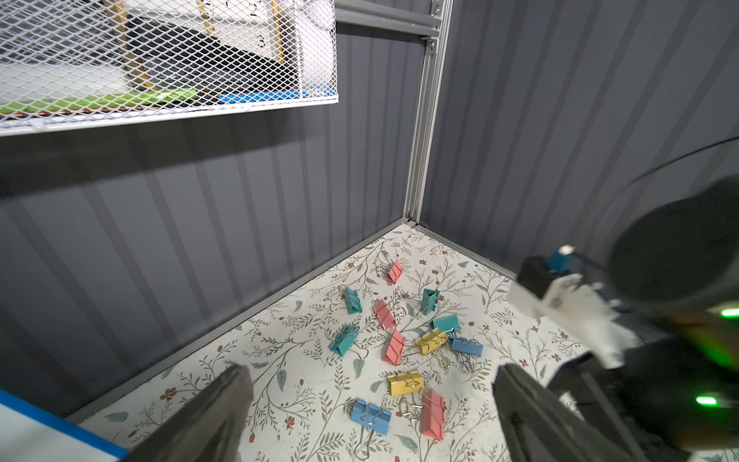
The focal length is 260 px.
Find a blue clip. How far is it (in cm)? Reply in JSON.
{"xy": [370, 416], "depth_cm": 34.7}
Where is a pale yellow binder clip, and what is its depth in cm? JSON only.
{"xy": [406, 382], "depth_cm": 37.9}
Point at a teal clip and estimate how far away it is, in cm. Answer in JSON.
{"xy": [342, 342], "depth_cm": 42.3}
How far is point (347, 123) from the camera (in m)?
0.524
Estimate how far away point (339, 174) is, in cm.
56.0
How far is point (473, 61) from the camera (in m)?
0.575
